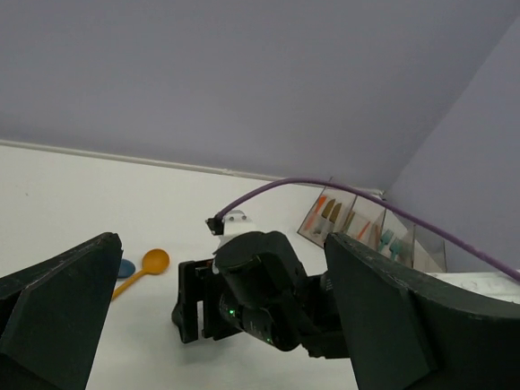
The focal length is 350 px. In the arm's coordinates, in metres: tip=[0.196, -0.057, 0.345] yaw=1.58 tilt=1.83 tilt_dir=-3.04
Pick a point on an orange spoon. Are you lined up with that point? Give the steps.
Orange spoon: pixel (154, 262)
Going straight down, the gripper lands: below the picture
Error right in the picture: about -0.017 m
Error up in the picture: about 0.288 m
Picture right, in the arm's axes = (cos(yaw), sin(yaw)) = (cos(1.58), sin(1.58)) = (-0.009, 1.000)
Picture up, in the arm's axes = (-sin(yaw), cos(yaw)) = (-1.000, -0.009)
Move = error right * picture right + error up * picture up = -0.017 * (-0.009, 1.000) + 0.288 * (-1.000, -0.009) = (-0.288, -0.020) m
Target = tip + move = (0.196, -0.057) + (-0.288, -0.020) = (-0.092, -0.077) m
Distance to move = sqrt((-0.288)^2 + (-0.020)^2) = 0.289 m
Lined up (within 0.02 m)? 0.289 >= 0.02, so no
